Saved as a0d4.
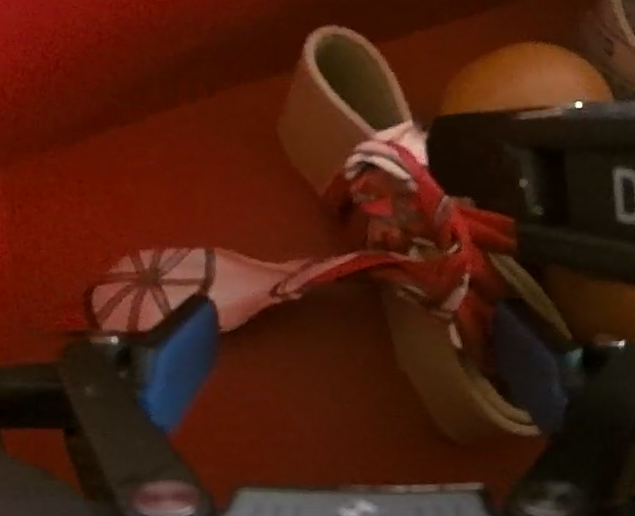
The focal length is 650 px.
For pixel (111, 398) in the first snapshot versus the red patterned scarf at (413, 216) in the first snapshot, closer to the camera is pixel (111, 398) in the first snapshot.
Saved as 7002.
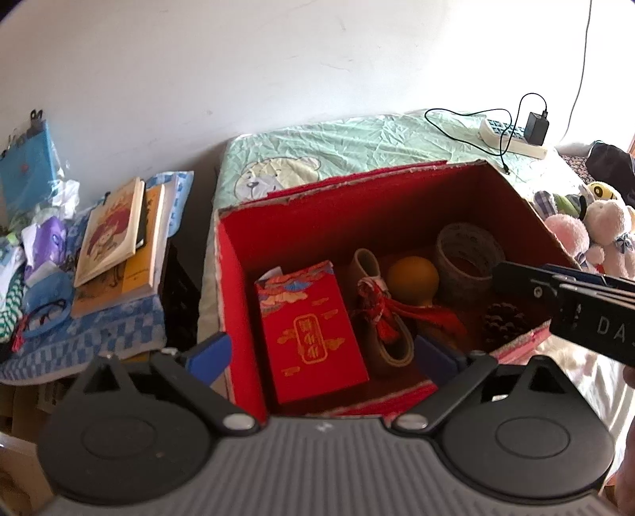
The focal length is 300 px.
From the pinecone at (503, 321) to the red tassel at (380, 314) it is 5.2 inches.
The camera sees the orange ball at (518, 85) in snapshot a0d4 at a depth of 6.9 inches.
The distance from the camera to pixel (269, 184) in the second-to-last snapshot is 8.9 inches.
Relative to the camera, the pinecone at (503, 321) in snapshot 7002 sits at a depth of 10.2 inches.
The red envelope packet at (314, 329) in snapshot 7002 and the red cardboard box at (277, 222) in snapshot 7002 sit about 4.2 inches from each other.
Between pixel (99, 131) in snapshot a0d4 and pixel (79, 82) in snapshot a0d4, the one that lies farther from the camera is pixel (99, 131) in snapshot a0d4.
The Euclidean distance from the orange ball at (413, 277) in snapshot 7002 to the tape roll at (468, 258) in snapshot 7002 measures 4.6 inches.
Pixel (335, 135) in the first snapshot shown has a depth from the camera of 7.1 inches.
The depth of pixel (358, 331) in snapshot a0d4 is 8.2 inches.
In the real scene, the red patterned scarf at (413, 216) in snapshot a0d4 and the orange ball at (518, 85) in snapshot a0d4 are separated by 2.1 inches, point to point.
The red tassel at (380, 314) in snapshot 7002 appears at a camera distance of 10.4 inches.
